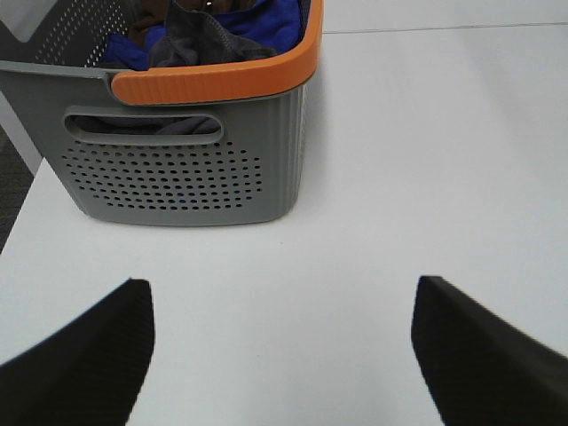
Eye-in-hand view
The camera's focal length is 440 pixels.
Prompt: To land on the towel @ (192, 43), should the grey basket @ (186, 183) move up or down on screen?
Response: up

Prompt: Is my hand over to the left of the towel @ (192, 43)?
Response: no

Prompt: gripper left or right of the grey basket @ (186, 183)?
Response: right

